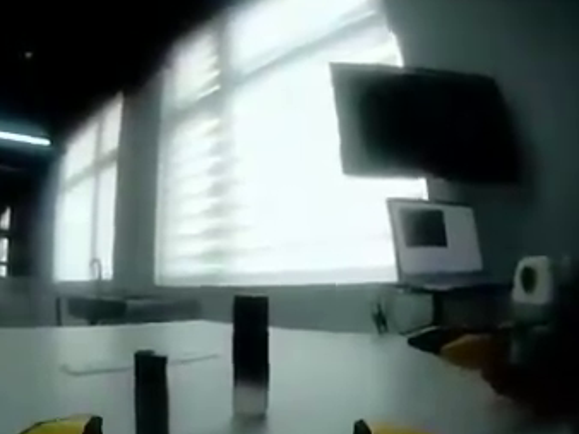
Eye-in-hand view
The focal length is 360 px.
Tell me the distance from the viewpoint to the shorter dark cylinder. If something is missing from the image, reply "skip".
=> Approximately 22.7 cm
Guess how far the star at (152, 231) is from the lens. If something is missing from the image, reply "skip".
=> skip
Depth to the wall screen at (422, 124), please. If something is missing from the image, reply "skip".
=> Approximately 110.0 cm
Locate the laptop with one point. If something is missing from the image, reply "skip".
=> (435, 242)
